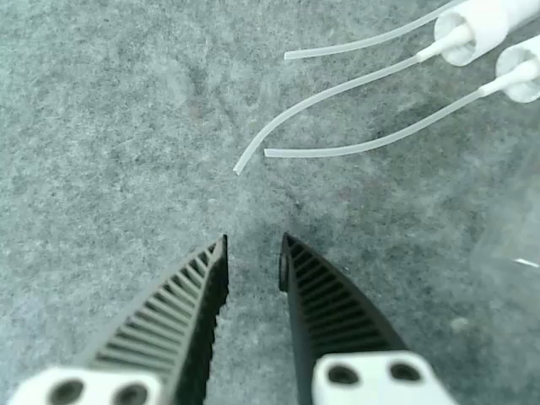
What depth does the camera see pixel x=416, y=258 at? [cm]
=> Seen from the camera, pixel x=416, y=258 lies at a depth of 14.1 cm.
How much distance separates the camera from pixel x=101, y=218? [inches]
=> Looking through the camera, pixel x=101, y=218 is about 6.1 in away.
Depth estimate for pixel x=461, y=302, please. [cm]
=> The z-distance from the camera to pixel x=461, y=302 is 13.7 cm.
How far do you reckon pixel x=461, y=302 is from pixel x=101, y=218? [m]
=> The vector from pixel x=461, y=302 to pixel x=101, y=218 has a length of 0.141 m.
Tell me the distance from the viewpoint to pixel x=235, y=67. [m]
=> The camera is separated from pixel x=235, y=67 by 0.162 m.
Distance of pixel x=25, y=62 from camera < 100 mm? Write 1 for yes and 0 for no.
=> 0
